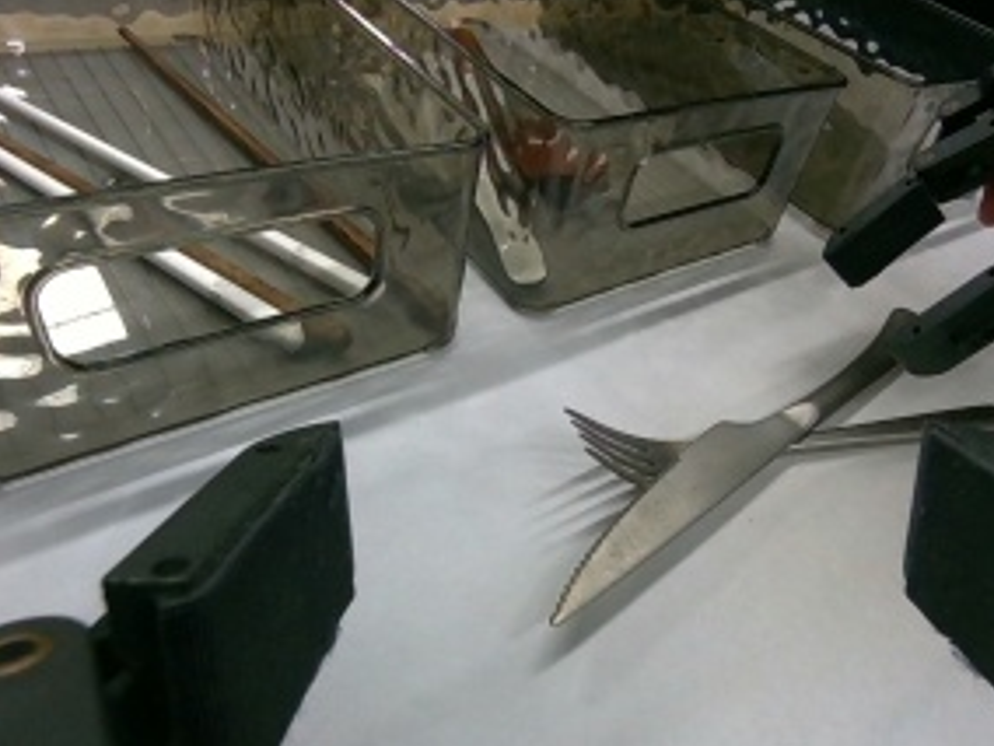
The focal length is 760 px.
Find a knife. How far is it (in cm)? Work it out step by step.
Pixel: (736, 446)
Endpoints: (705, 431), (744, 485)
Size in the image = √((744 − 705)² + (485 − 431)²) = 67 px
Physical size ≈ 2.1 cm
Depth = focal length × physical size ÷ size in the image = 760 × 2.1 ÷ 67 = 23.8 cm
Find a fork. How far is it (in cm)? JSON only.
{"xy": [628, 453], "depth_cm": 23.9}
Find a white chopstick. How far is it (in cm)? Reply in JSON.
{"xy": [330, 271], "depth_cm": 26.2}
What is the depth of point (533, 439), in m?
0.240
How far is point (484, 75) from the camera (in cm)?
24.3
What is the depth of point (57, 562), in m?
0.180
